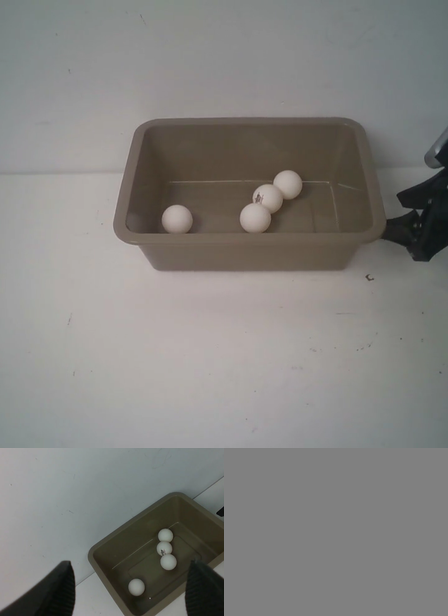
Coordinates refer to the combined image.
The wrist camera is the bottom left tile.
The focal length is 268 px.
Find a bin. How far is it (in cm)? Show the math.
Location: (99, 550)
Edges: (108, 591), (214, 515)
Apparent span = √((214 - 108)² + (591 - 515)²) = 130 px
Physical span ≈ 30.5 cm
Depth = focal length · physical span / apparent span = 268 · 30.5 / 130 = 62.9 cm
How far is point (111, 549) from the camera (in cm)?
67.2
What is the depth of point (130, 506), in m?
0.658
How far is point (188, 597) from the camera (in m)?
0.113
